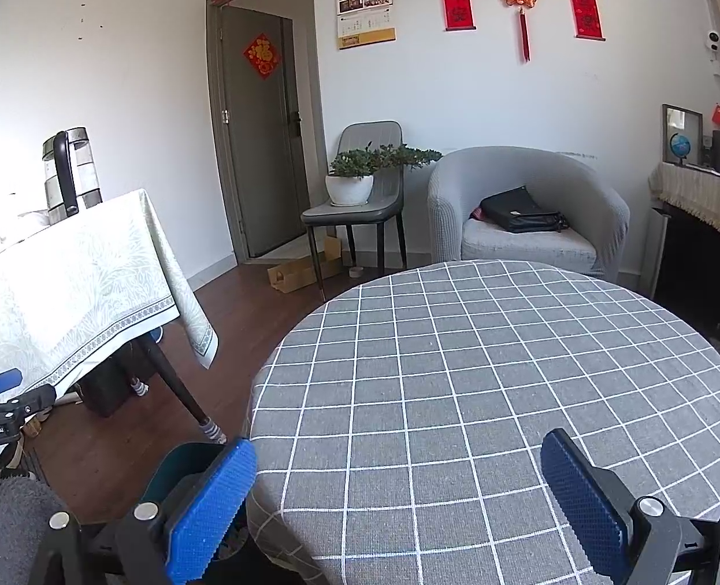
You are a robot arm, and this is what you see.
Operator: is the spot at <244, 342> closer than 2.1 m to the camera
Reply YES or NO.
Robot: YES
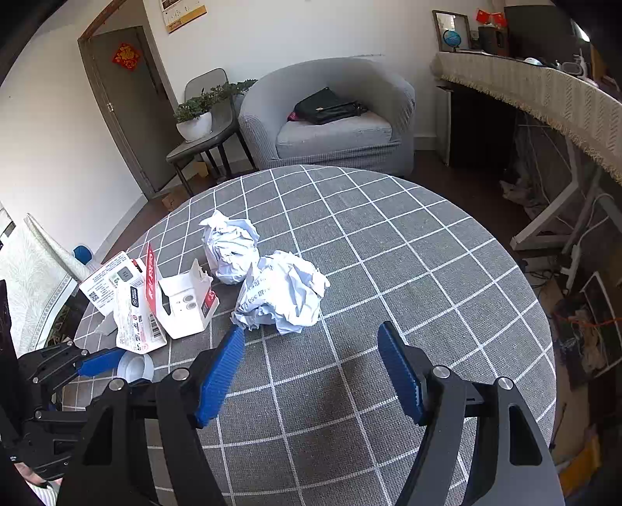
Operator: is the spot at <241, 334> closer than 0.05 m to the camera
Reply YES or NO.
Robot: NO
